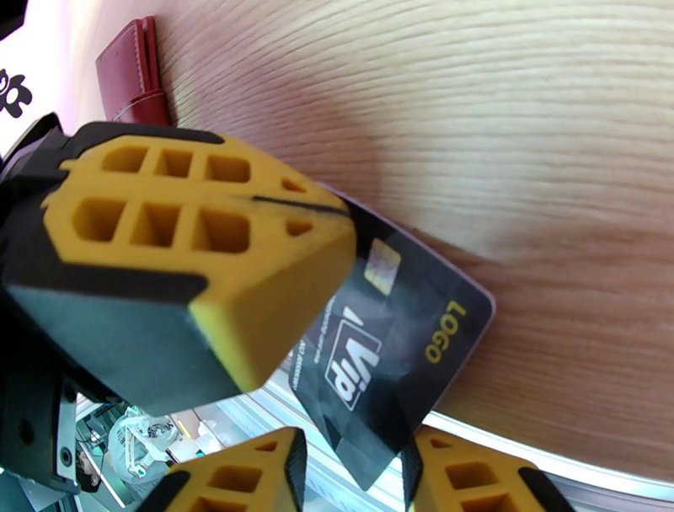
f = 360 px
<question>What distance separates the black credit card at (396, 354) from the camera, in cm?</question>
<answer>8.1 centimetres</answer>
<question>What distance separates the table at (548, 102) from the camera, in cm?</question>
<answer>4.1 centimetres</answer>
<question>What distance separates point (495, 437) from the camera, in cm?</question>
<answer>8.0 centimetres</answer>
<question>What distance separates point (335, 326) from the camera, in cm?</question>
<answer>9.7 centimetres</answer>
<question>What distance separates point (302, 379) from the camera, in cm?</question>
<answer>12.4 centimetres</answer>
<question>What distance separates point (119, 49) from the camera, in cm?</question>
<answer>11.3 centimetres</answer>
